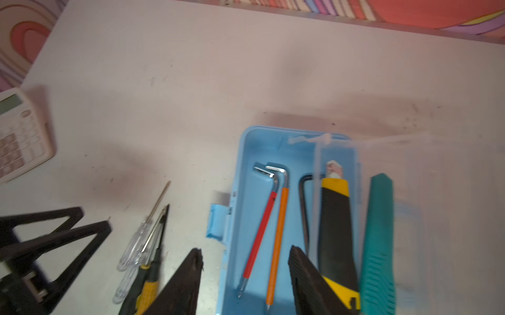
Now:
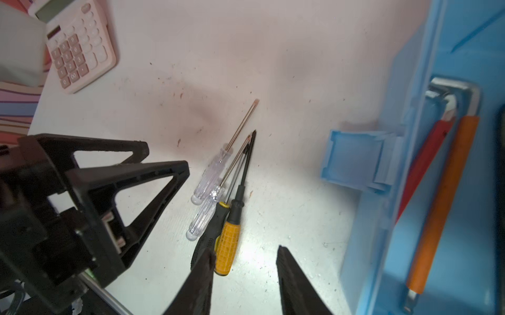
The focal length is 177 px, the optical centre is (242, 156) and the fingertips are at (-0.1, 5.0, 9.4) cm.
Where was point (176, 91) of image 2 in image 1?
[108, 177]
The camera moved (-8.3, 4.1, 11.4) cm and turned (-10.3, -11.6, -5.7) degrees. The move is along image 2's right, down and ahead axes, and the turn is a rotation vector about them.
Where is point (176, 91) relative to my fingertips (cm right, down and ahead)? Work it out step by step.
Same point in image 1: (108, 177)
Lens distortion: small, but non-square pixels can throw off triangulation
Depth by eye ≈ 25.9 cm
Right of the camera ≈ -9.6 cm
Down from the camera ≈ -9.0 cm
Offset = (right, down, depth) - fingertips = (-9.6, -9.0, 25.9) - (-0.1, 5.0, 9.4) = (-9.5, -14.0, 16.5) cm
Would the fingertips close on that exact spot? no
